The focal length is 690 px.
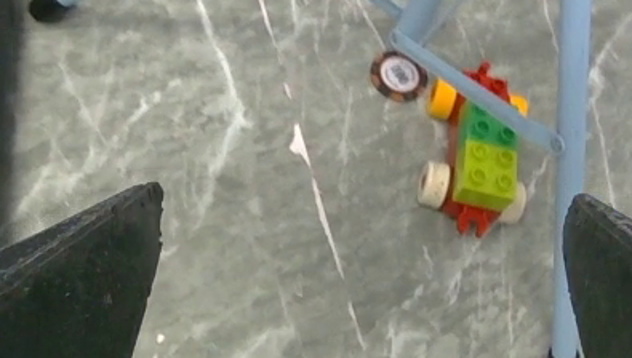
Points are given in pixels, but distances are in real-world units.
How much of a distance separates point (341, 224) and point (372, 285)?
0.130 feet

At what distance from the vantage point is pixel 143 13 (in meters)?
0.449

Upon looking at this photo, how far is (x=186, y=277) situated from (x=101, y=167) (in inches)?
3.15

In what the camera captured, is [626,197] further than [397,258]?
Yes

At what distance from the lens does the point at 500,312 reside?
1.322ft

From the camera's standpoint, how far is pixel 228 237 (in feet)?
1.300

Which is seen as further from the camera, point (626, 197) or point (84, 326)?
point (626, 197)

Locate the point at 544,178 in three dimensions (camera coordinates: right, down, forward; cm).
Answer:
(15.2, 0.0, 44.7)

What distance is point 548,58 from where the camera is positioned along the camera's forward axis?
49.2 cm

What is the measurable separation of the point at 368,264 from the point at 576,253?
27.1 cm

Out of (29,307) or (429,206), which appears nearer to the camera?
(29,307)

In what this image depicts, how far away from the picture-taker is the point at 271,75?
0.446 m

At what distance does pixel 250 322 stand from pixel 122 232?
25.4 centimetres

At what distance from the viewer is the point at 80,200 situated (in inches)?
15.43

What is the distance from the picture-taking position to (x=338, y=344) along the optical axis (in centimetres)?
38.1

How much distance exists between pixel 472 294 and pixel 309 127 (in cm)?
14.2

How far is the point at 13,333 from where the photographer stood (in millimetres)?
98

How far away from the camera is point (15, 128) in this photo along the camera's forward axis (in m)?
0.403

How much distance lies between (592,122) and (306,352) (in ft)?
0.852

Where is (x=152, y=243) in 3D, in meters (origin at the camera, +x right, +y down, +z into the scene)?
(-0.034, 0.013, 0.150)

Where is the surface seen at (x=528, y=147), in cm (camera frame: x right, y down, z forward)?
(14.4, -2.1, 45.5)

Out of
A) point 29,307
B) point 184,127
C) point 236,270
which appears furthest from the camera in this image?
point 184,127

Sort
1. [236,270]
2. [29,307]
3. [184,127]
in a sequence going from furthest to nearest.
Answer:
1. [184,127]
2. [236,270]
3. [29,307]
